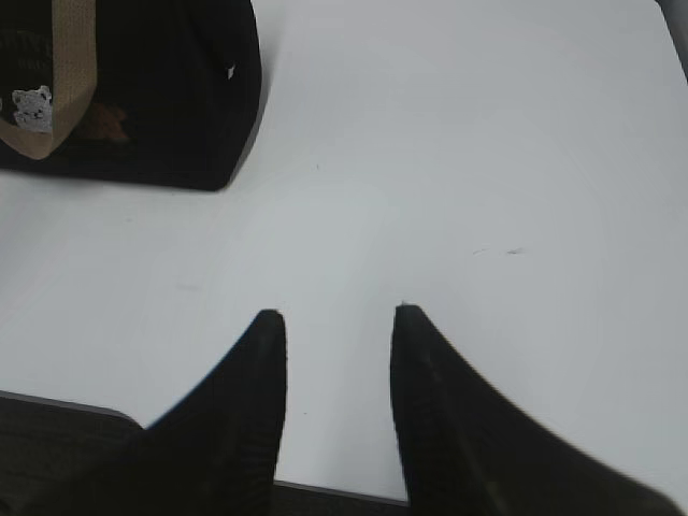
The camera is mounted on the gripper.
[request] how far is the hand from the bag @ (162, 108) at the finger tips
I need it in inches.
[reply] 12.2
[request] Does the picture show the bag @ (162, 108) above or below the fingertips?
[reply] above
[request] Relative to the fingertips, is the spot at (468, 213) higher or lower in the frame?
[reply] higher
